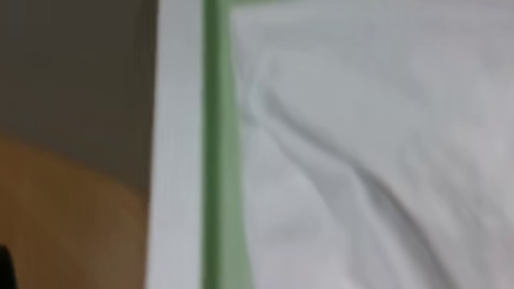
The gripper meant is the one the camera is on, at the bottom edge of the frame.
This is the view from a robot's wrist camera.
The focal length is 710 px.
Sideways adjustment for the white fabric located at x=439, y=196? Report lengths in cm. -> Roughly 7.3 cm right for the white fabric.
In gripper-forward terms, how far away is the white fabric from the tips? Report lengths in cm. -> 20.3 cm or so.
